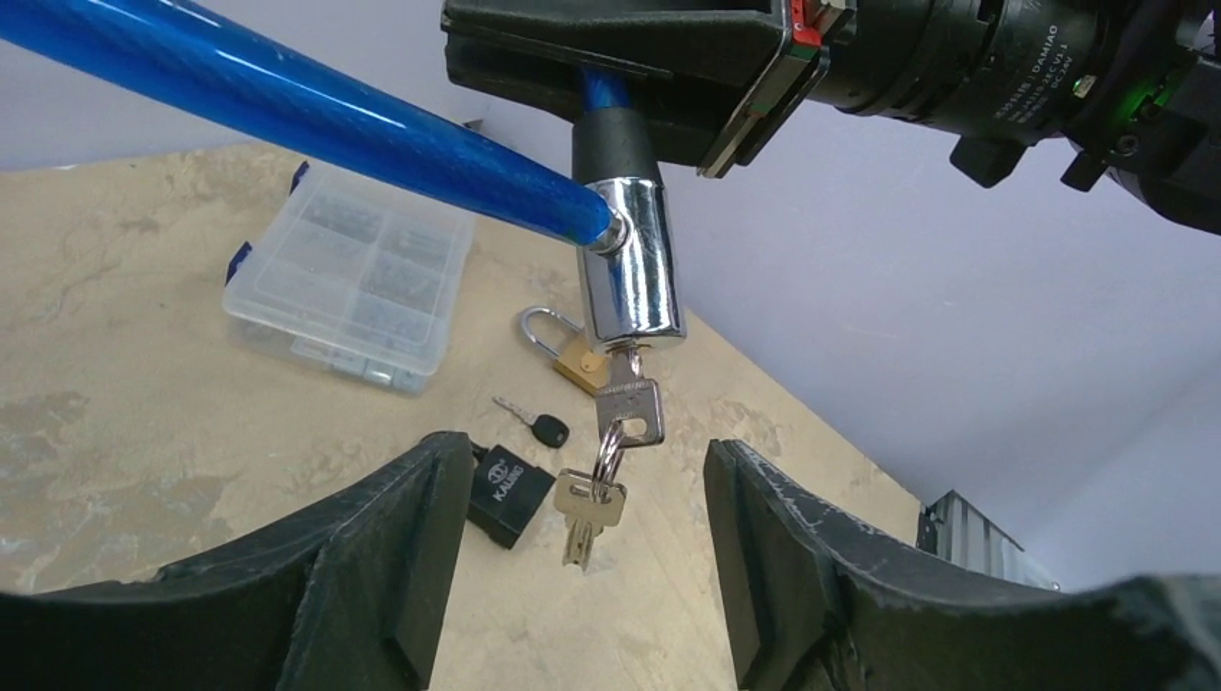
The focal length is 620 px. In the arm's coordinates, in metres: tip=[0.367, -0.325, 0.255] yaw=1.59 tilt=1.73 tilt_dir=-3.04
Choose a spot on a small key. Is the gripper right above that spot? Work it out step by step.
Small key: pixel (549, 428)
Going straight down, the gripper lands at: (563, 487)
Error right in the picture ≈ 0.061 m, after correcting for the viewing angle (in raw pixels, the point is left of the landing spot)
Error up in the picture ≈ 0.234 m
Picture right, in the arm's axes = (cos(yaw), sin(yaw)) = (cos(1.59), sin(1.59)) = (-0.019, 1.000)
Picture up, in the arm's axes = (-sin(yaw), cos(yaw)) = (-1.000, -0.019)
Move = error right × picture right + error up × picture up = 0.061 × (-0.019, 1.000) + 0.234 × (-1.000, -0.019) = (-0.235, 0.057) m
Goal = tip + move = (0.367, -0.325) + (-0.235, 0.057) = (0.132, -0.268) m
Distance to move = √((-0.235)² + 0.057²) = 0.242 m
Lined up (within 0.02 m)? 0.242 ≥ 0.02, so no
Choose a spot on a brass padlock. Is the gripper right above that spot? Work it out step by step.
Brass padlock: pixel (578, 363)
Going straight down, the gripper lands at: (563, 487)
Error right in the picture ≈ 0.076 m
Error up in the picture ≈ 0.307 m
Picture right, in the arm's axes = (cos(yaw), sin(yaw)) = (cos(1.59), sin(1.59)) = (-0.019, 1.000)
Picture up, in the arm's axes = (-sin(yaw), cos(yaw)) = (-1.000, -0.019)
Move = error right × picture right + error up × picture up = 0.076 × (-0.019, 1.000) + 0.307 × (-1.000, -0.019) = (-0.308, 0.070) m
Goal = tip + move = (0.367, -0.325) + (-0.308, 0.070) = (0.059, -0.255) m
Distance to move = √((-0.308)² + 0.070²) = 0.316 m
Lined up (within 0.02 m)? 0.316 ≥ 0.02, so no
